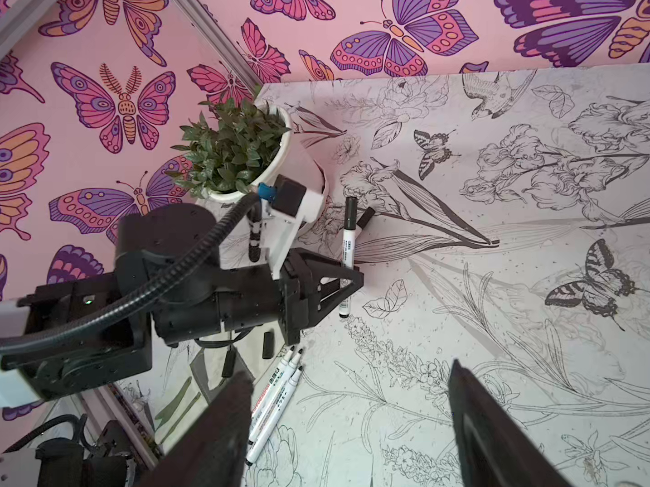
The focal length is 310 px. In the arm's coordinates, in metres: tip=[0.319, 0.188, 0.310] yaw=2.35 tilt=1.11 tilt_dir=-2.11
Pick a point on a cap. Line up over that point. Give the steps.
Cap: pixel (349, 200)
Where the gripper would land: (475, 415)
Gap right in the picture ≈ -0.083 m
Gap up in the picture ≈ 0.206 m
Picture right, in the arm's axes = (cos(yaw), sin(yaw)) = (cos(2.35), sin(2.35)) = (-0.703, 0.711)
Picture up, in the arm's axes = (-sin(yaw), cos(yaw)) = (-0.711, -0.703)
Move = gap right × picture right + gap up × picture up = -0.083 × (-0.703, 0.711) + 0.206 × (-0.711, -0.703) = (-0.088, -0.204) m
Target = tip + move = (0.319, 0.188) + (-0.088, -0.204) = (0.231, -0.016) m
Distance to move = √((-0.088)² + (-0.204)²) = 0.222 m
Lined up already (within 0.02 m)? 0.222 ≥ 0.02, so no
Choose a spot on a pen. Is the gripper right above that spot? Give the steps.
Pen: pixel (286, 395)
Where the gripper would land: (475, 415)
Gap right in the picture ≈ -0.235 m
Gap up in the picture ≈ 0.027 m
Picture right, in the arm's axes = (cos(yaw), sin(yaw)) = (cos(2.35), sin(2.35)) = (-0.703, 0.711)
Picture up, in the arm's axes = (-sin(yaw), cos(yaw)) = (-0.711, -0.703)
Move = gap right × picture right + gap up × picture up = -0.235 × (-0.703, 0.711) + 0.027 × (-0.711, -0.703) = (0.146, -0.186) m
Target = tip + move = (0.319, 0.188) + (0.146, -0.186) = (0.465, 0.002) m
Distance to move = √(0.146² + (-0.186)²) = 0.236 m
Lined up (within 0.02 m)? 0.236 ≥ 0.02, so no
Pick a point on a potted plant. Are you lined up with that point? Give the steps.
Potted plant: pixel (240, 151)
Where the gripper would land: (475, 415)
Gap right in the picture ≈ -0.222 m
Gap up in the picture ≈ 0.294 m
Picture right, in the arm's axes = (cos(yaw), sin(yaw)) = (cos(2.35), sin(2.35)) = (-0.703, 0.711)
Picture up, in the arm's axes = (-sin(yaw), cos(yaw)) = (-0.711, -0.703)
Move = gap right × picture right + gap up × picture up = -0.222 × (-0.703, 0.711) + 0.294 × (-0.711, -0.703) = (-0.053, -0.365) m
Target = tip + move = (0.319, 0.188) + (-0.053, -0.365) = (0.266, -0.177) m
Distance to move = √((-0.053)² + (-0.365)²) = 0.369 m
Lined up (within 0.02 m)? 0.369 ≥ 0.02, so no
